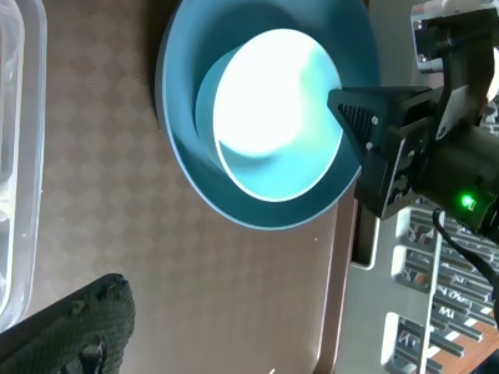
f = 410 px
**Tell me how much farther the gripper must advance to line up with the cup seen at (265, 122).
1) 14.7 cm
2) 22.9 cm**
2)

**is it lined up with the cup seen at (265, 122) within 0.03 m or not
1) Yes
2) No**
2)

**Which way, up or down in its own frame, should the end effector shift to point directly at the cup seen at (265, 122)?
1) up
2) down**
2)

